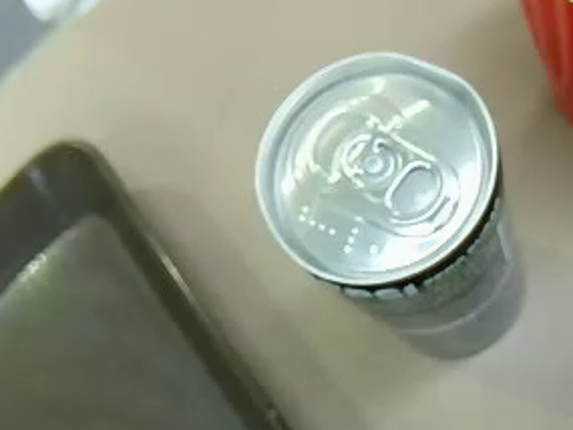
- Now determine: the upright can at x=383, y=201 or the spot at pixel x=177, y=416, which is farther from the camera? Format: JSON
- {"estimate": "spot at pixel x=177, y=416"}
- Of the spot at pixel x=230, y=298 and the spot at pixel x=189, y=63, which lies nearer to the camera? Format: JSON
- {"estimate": "spot at pixel x=230, y=298"}
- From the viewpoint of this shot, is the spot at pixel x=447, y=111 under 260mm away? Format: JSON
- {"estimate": true}
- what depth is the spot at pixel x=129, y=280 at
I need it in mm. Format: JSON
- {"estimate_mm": 286}
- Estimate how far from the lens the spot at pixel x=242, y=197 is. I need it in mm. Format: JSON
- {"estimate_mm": 284}
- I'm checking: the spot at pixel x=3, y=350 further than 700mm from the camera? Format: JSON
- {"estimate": false}
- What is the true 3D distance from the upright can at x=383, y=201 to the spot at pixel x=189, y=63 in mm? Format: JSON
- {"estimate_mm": 195}
